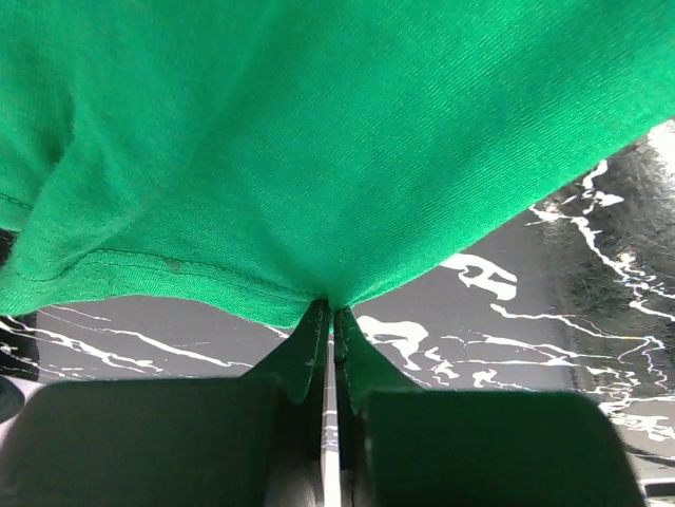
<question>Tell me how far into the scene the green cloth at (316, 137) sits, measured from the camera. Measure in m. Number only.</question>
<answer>0.092</answer>
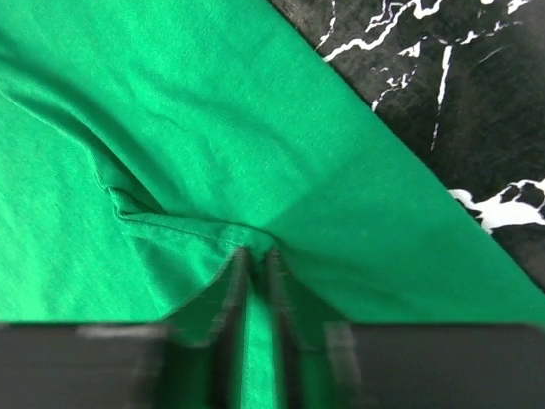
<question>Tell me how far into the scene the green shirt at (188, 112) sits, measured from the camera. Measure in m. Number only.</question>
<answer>0.149</answer>
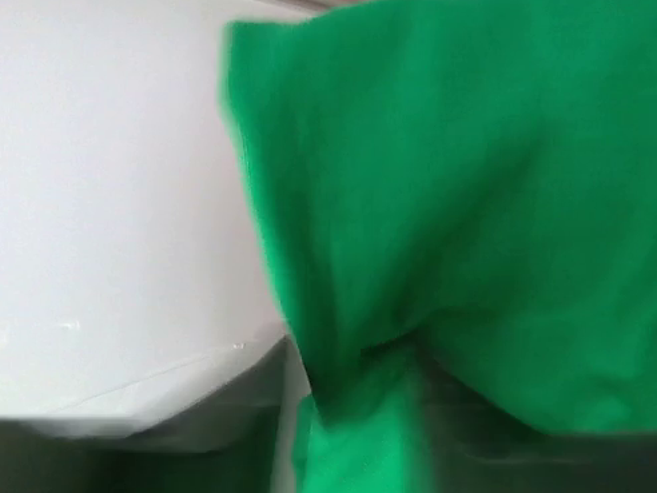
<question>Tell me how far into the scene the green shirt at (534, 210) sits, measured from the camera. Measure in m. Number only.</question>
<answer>0.140</answer>
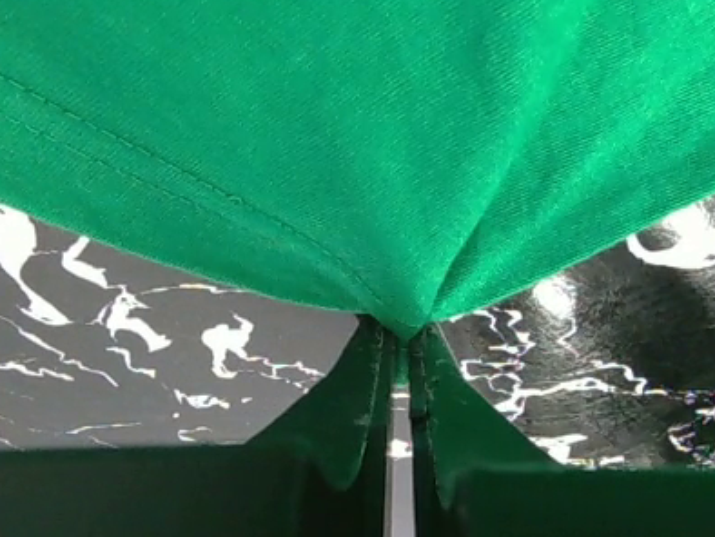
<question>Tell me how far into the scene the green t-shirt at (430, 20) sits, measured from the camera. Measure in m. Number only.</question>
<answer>0.095</answer>
